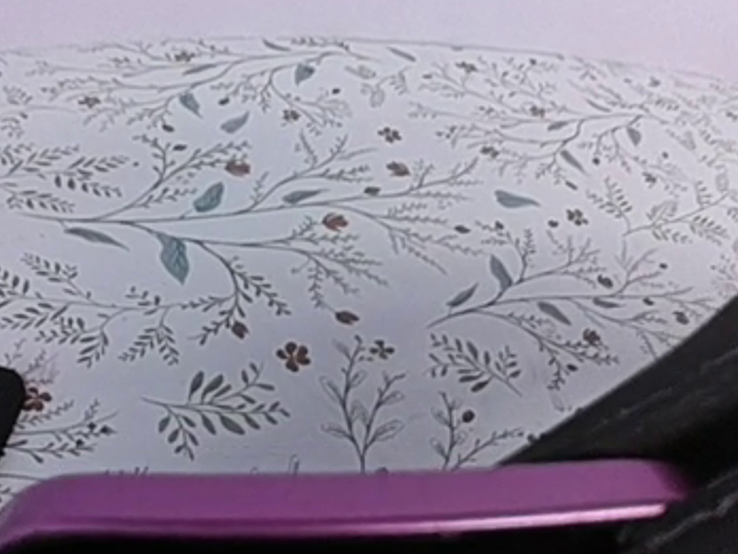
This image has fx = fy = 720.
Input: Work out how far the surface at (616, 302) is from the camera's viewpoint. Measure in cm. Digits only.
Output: 43.1
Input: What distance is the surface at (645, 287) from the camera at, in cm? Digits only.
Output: 44.9
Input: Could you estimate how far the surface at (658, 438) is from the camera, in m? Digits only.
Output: 0.062
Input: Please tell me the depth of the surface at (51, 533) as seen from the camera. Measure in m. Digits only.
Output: 0.050
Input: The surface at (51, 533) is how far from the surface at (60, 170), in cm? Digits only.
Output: 41.4
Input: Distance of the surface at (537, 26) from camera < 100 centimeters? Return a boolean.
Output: True
